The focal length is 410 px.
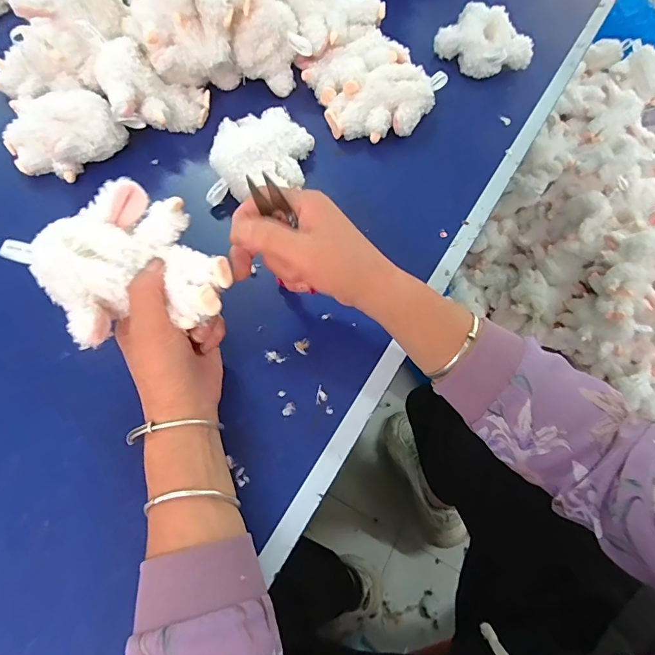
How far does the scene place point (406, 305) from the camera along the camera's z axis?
12.65 inches

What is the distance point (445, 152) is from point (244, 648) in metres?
0.506

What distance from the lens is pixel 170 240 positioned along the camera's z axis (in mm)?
306

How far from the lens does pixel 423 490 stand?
74.0 centimetres

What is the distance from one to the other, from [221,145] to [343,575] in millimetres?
658

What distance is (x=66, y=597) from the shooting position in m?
0.313

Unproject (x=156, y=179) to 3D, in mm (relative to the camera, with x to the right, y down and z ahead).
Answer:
(-189, -164, 458)

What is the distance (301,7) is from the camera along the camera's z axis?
0.483 meters

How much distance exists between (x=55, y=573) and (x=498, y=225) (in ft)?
3.065

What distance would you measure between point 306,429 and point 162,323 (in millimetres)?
151

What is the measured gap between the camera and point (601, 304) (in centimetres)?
79.6

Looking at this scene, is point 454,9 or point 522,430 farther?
point 454,9

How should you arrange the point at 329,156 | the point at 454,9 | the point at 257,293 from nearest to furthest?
the point at 257,293, the point at 329,156, the point at 454,9

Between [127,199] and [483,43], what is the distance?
1.588 ft

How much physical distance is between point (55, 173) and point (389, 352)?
401 mm

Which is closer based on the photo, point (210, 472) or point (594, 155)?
point (210, 472)

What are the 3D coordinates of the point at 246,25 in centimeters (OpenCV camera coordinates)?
(-8.8, -33.0, 45.0)

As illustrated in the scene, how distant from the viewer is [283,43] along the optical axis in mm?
476

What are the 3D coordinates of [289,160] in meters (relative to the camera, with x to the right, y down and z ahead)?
(-0.041, -0.178, 0.442)

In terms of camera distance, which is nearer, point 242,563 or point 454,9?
point 242,563

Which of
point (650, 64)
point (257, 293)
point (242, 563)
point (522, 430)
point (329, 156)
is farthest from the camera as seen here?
point (650, 64)

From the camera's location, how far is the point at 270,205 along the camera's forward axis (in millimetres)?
299

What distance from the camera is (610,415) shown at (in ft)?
1.037
